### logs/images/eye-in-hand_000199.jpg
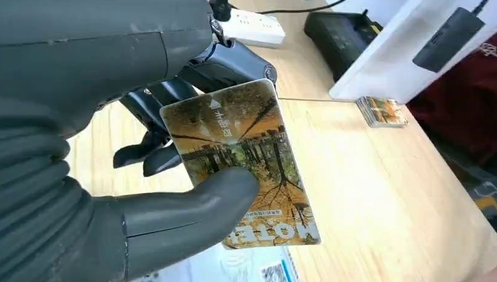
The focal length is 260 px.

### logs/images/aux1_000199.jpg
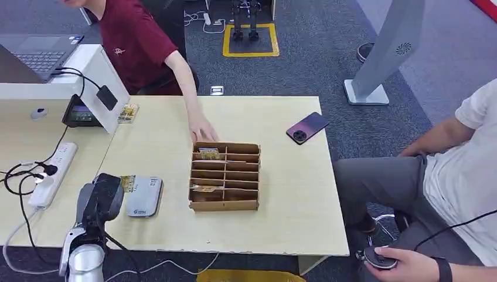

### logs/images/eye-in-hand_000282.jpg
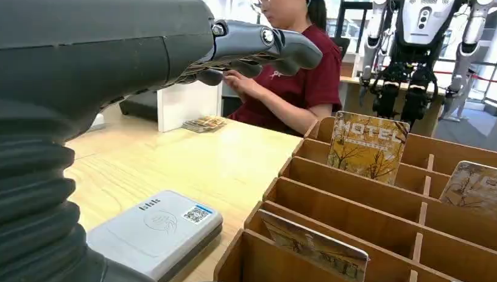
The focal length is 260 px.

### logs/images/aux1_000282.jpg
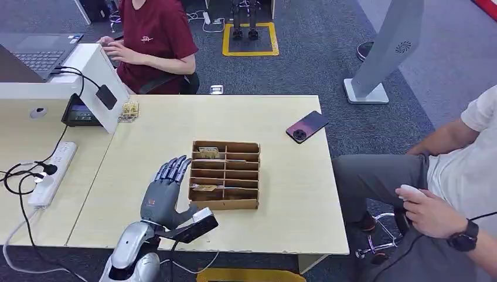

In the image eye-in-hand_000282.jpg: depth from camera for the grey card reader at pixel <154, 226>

That's 24.5 cm.

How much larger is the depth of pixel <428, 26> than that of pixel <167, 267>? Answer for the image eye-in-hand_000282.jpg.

My estimate is 131.6 cm.

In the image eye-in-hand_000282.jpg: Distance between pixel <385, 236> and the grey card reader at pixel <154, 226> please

They're about 19.4 cm apart.

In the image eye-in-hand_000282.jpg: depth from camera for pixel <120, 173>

Its depth is about 39.2 cm.

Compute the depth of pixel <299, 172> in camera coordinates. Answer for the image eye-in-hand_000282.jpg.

Roughly 21.7 cm.

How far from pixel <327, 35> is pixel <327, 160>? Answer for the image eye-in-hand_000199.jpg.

About 26.6 cm apart.

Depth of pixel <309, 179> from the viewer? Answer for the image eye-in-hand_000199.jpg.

It's 31.8 cm away.

